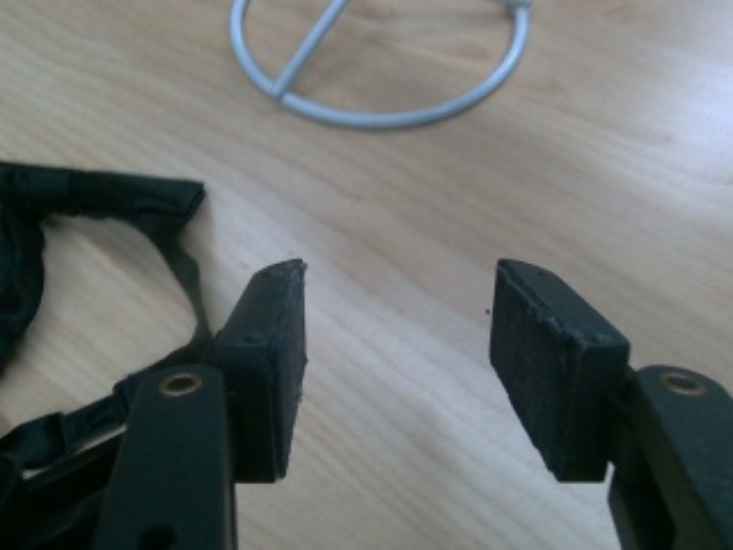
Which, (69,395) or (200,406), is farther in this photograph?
(69,395)

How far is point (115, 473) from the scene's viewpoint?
0.05 metres

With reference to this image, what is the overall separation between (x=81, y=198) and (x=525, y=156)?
6.52 inches

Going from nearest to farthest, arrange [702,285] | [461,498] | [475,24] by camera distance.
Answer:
[461,498] → [702,285] → [475,24]

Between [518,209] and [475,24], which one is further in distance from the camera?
[475,24]

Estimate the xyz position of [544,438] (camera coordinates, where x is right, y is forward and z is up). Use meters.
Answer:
(0.029, 0.082, -0.027)

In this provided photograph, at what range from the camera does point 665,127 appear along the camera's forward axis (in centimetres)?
20.1

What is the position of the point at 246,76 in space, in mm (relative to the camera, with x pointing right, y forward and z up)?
(-52, 215, 86)

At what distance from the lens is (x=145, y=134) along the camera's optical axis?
8.02 inches

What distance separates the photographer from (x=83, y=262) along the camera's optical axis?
18.0 centimetres

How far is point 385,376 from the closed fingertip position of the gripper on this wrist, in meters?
0.06

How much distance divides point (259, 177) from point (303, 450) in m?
0.10

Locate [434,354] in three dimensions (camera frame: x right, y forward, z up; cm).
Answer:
(2.2, 16.5, -2.6)

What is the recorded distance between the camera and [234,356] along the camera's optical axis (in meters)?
0.07

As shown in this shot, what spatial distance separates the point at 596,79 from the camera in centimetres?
21.3

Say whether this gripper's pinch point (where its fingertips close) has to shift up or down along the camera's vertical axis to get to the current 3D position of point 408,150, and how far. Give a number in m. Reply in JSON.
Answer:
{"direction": "up", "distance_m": 0.058}

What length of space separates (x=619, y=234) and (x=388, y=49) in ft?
0.41

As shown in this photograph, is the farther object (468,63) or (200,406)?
(468,63)

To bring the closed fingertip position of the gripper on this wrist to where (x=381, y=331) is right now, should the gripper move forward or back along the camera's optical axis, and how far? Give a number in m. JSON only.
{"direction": "forward", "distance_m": 0.056}

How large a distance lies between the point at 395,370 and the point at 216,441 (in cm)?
10.8

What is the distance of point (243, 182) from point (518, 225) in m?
0.11

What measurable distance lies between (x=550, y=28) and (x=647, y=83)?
49 millimetres

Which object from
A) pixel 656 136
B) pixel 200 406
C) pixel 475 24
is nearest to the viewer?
pixel 200 406

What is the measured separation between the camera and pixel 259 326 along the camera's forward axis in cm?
7.8

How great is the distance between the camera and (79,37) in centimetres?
22.9

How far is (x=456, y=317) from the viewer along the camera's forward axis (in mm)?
170

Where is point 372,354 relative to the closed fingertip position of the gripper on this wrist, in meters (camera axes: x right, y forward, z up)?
(-0.006, 0.053, -0.018)
